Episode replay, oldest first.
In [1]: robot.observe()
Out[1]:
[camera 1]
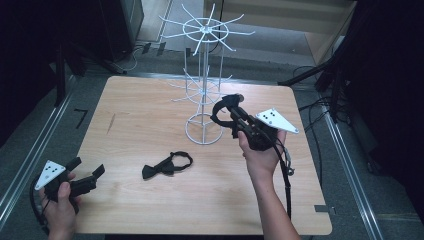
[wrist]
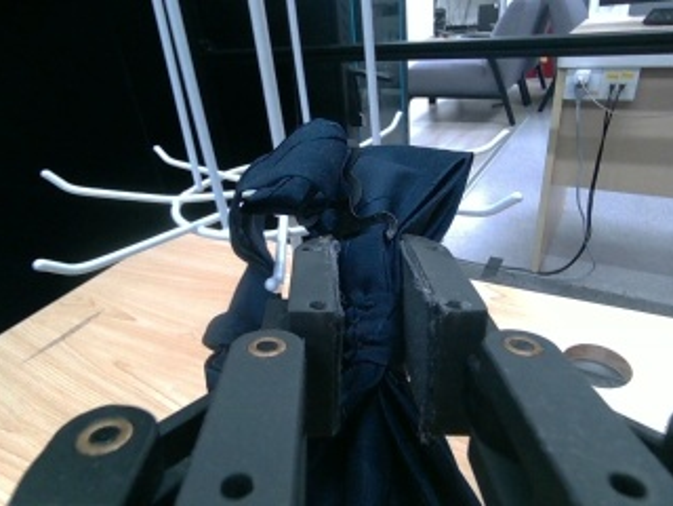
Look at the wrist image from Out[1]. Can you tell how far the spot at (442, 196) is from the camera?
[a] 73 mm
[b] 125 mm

b

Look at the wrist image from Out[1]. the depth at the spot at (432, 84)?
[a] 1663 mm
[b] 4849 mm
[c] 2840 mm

c

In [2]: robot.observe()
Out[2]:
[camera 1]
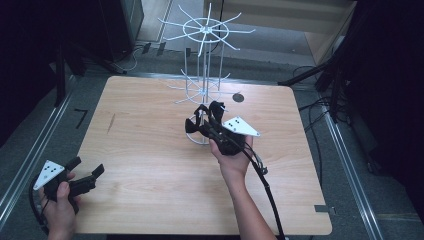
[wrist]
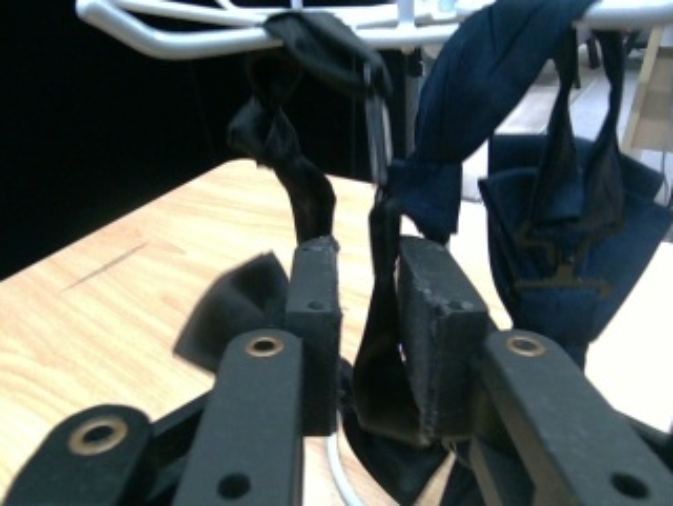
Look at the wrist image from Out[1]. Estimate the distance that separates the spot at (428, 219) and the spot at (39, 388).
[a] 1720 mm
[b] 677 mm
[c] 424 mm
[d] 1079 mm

c

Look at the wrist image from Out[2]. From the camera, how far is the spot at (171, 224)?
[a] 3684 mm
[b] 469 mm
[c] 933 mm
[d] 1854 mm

b

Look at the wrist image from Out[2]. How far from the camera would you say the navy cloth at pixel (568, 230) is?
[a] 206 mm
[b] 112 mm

b

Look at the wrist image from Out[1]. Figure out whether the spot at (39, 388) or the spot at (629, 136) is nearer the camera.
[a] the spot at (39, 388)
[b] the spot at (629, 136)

a

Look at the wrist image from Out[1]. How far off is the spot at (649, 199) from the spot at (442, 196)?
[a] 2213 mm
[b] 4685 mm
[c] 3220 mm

a

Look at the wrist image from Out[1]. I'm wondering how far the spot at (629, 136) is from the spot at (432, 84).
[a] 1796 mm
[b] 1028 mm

a

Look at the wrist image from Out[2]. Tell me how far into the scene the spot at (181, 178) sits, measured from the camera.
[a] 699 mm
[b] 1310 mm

b

